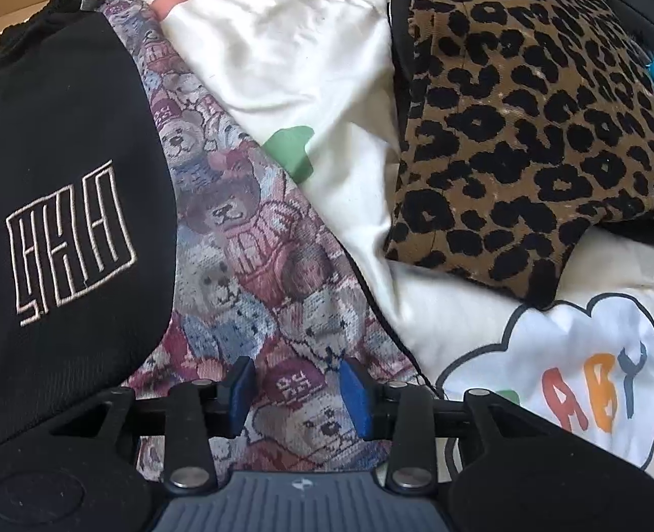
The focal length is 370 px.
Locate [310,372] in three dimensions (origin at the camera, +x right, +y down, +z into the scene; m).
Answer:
(-0.007, 0.045, 0.157)

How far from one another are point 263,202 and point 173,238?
4.8 cm

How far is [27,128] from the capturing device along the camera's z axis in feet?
0.657

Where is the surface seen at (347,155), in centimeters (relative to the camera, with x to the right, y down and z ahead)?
(1.1, -5.7, 19.0)

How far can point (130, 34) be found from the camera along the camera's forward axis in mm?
240

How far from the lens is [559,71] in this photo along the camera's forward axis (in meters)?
0.165

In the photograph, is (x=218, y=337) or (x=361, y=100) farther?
(x=361, y=100)

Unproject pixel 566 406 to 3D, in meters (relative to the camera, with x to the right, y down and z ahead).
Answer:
(0.126, 0.071, 0.159)

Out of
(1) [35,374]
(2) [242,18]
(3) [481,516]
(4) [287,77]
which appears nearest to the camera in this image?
(3) [481,516]

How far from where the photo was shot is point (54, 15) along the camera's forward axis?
0.253 m

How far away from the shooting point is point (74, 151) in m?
0.195

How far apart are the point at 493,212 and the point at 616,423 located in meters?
0.146

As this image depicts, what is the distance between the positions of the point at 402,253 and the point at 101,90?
23.1 cm

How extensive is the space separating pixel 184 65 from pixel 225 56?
0.031m

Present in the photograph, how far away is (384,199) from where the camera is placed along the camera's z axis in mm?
184

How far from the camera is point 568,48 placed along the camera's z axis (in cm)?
16.6

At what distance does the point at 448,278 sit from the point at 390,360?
4.8 centimetres

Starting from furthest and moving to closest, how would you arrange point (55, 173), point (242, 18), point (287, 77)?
point (242, 18)
point (287, 77)
point (55, 173)

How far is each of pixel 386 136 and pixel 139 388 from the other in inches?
6.98

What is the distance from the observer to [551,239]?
0.523ft

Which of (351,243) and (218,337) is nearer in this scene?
(218,337)

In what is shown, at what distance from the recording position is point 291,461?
14.1 cm
